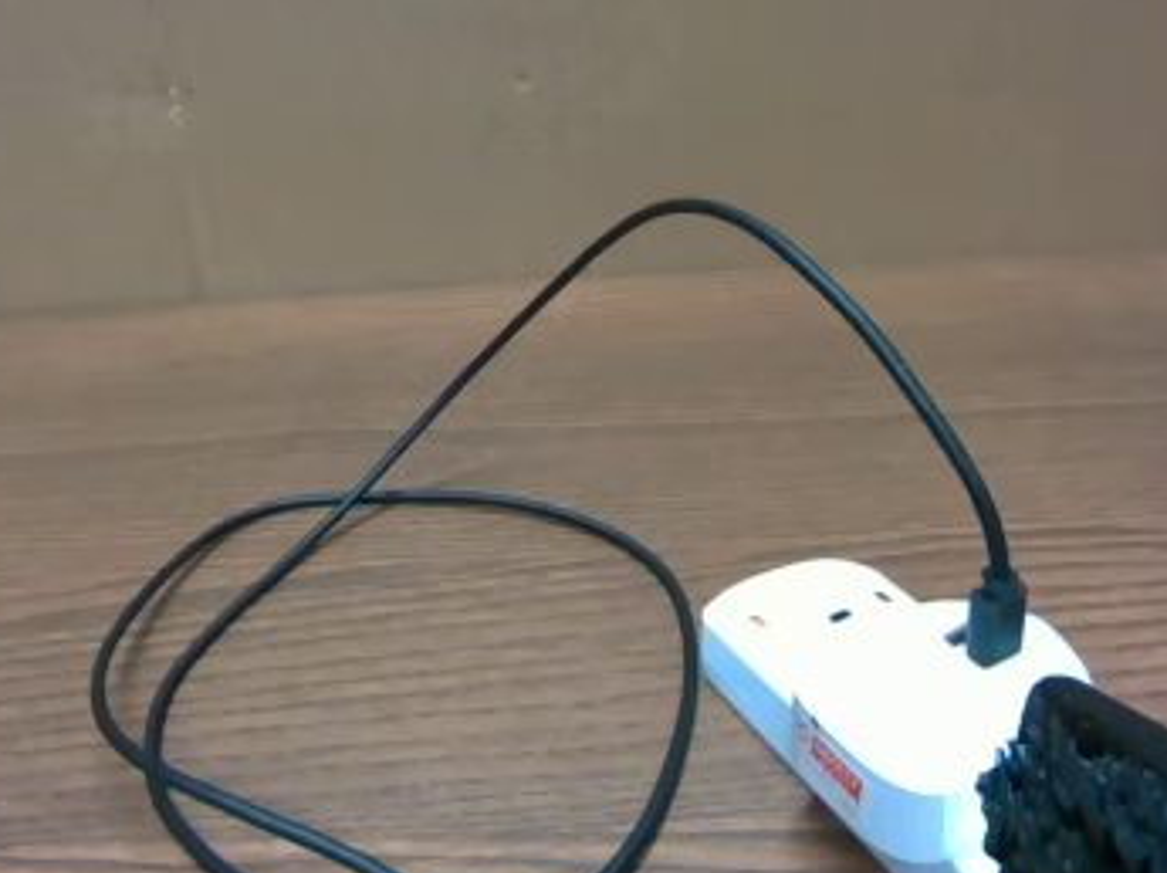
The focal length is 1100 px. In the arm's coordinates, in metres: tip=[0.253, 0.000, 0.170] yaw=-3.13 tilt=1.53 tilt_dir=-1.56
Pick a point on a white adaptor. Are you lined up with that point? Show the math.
White adaptor: at (843, 671)
Where the gripper would land if lowered straight down: below the picture
Error right in the picture ≈ 0.080 m
Error up in the picture ≈ 0.134 m
Picture right, in the arm's axes = (cos(yaw), sin(yaw)) = (cos(-3.13), sin(-3.13)) = (-1.000, -0.012)
Picture up, in the arm's axes = (-sin(yaw), cos(yaw)) = (0.012, -1.000)
Move = error right × picture right + error up × picture up = 0.080 × (-1.000, -0.012) + 0.134 × (0.012, -1.000) = (-0.078, -0.135) m
New position = tip + move = (0.253, 0.000) + (-0.078, -0.135) = (0.175, -0.135) m
Length of the move = √((-0.078)² + (-0.135)²) = 0.156 m
Lined up (within 0.02 m)? 0.156 ≥ 0.02, so no
